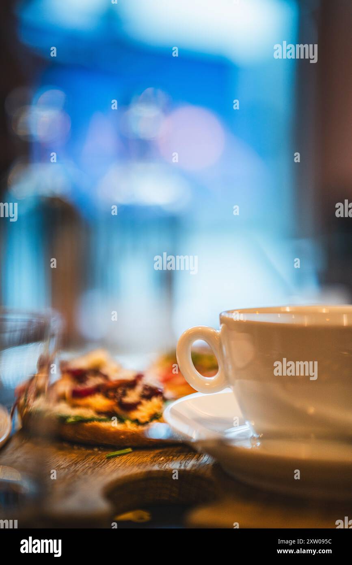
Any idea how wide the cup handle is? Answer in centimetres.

2.7

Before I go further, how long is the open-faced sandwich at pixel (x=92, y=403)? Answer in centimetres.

9.7

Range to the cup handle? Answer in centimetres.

38.9

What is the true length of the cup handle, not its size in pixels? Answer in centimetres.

4.0

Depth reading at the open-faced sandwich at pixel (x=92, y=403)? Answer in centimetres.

44.3

